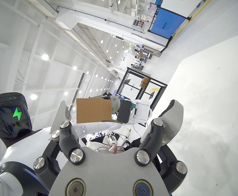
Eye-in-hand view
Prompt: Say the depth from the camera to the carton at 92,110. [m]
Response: 0.28 m

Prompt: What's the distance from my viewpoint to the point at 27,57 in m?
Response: 2.51 m

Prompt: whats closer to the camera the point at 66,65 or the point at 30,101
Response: the point at 30,101

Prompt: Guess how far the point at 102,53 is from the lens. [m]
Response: 5.32 m

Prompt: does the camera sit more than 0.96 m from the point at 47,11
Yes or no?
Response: yes

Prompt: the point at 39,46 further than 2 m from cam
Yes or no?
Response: yes

